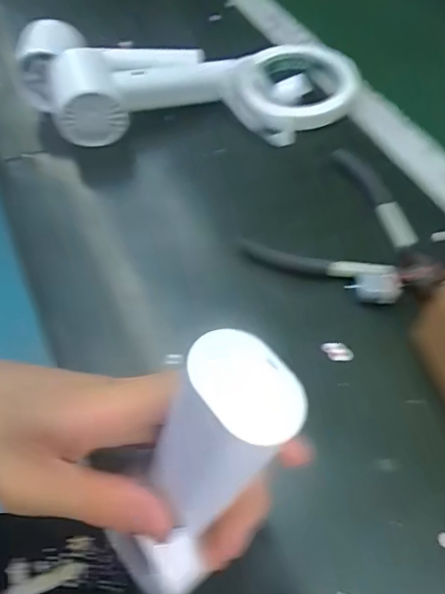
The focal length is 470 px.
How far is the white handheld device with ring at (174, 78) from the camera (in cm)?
42.0
